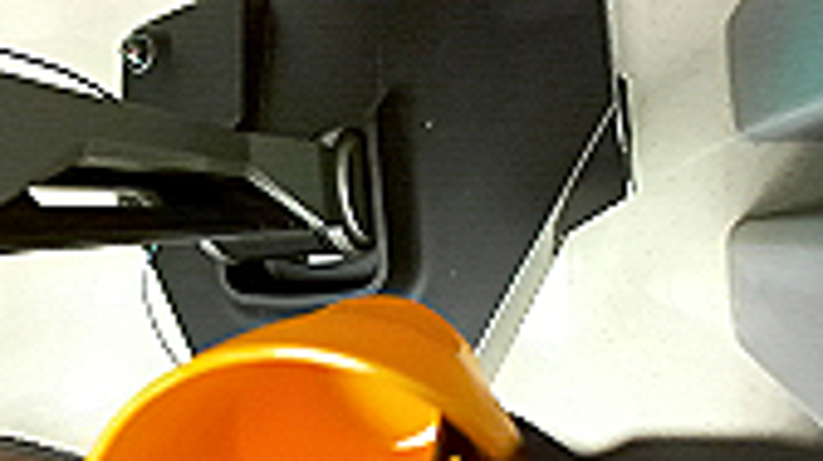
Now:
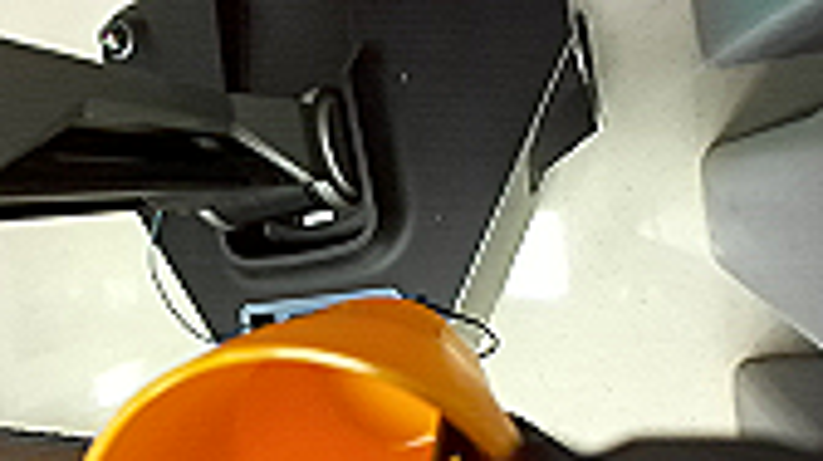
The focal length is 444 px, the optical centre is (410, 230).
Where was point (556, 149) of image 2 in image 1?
[581, 213]
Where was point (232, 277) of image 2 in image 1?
[228, 311]
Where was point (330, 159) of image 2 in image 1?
[345, 203]
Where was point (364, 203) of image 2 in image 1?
[377, 251]
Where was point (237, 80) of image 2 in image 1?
[256, 109]
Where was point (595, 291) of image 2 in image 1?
[605, 358]
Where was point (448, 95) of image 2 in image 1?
[476, 149]
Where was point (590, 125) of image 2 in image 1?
[621, 192]
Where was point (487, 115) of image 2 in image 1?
[516, 174]
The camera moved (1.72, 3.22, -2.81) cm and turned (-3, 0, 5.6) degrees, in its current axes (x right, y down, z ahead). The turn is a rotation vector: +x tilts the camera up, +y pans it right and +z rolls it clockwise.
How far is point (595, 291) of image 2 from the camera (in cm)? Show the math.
Match in image 1: (605, 358)
Lens distortion: small
Without the rotation = (605, 358) rotated by (3, 0, -5.6) degrees = (613, 314)
Shift in y = 314 − 291 = 23 px
Pixels from centre = 314 − 230 = 84 px
Depth = (focal length × move down − pixels from centre × move ahead) ÷ shift = (444 × 3.22 − 84 × (-2.81)) ÷ 23 = (1429.68 − (-236.04)) ÷ 23 = 1665.72 ÷ 23 = 72.4 cm
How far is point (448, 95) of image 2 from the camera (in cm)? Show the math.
Match in image 1: (476, 149)
Lens distortion: small
Without the rotation = (476, 149) rotated by (3, 0, -5.6) degrees = (467, 119)
Shift in y = 119 − 95 = 24 px
Pixels from centre = 119 − 230 = -111 px
Depth = (focal length × move down − pixels from centre × move ahead) ÷ shift = (444 × 3.22 − (-111) × (-2.81)) ÷ 24 = (1429.68 − 311.91) ÷ 24 = 1117.77 ÷ 24 = 46.6 cm
